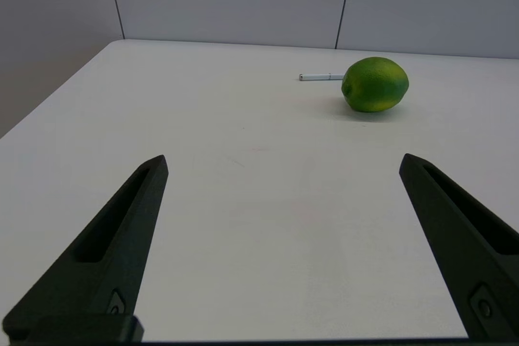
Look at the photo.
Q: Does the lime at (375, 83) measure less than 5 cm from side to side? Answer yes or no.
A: no
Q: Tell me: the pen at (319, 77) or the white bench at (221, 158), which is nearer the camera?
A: The nearer one is the white bench.
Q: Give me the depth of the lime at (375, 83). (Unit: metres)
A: 0.367 m or so.
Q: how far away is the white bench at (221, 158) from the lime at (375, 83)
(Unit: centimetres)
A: Approximately 20.4 cm.
